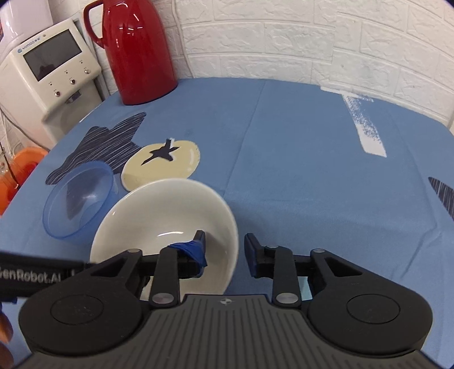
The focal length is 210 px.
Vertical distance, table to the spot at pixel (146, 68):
69 mm
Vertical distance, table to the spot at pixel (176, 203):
49 mm
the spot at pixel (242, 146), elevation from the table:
0 mm
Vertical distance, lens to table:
171 mm
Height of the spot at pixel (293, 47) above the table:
77 mm
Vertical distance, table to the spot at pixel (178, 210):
43 mm
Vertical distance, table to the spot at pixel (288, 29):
115 mm
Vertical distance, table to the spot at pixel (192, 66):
28 mm
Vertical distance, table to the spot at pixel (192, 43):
86 mm
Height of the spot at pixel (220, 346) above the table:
119 mm
